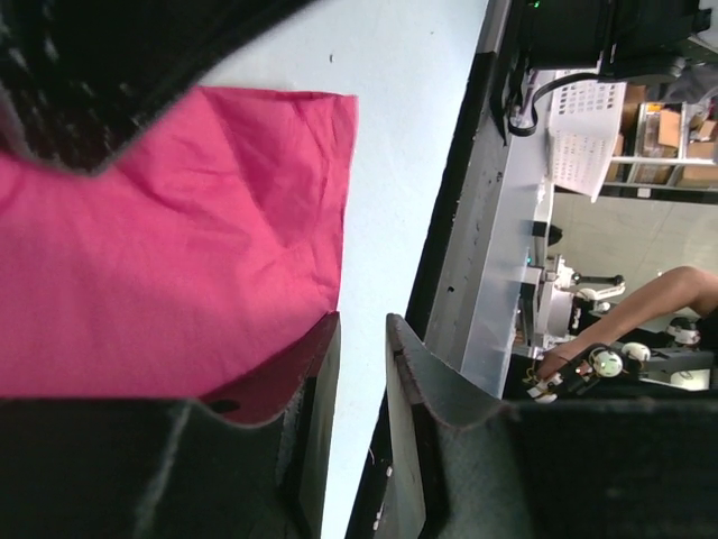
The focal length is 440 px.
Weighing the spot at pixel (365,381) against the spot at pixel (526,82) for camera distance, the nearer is the spot at pixel (365,381).
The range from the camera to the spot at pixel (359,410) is 208 millimetres.
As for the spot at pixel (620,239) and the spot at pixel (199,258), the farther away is the spot at pixel (620,239).
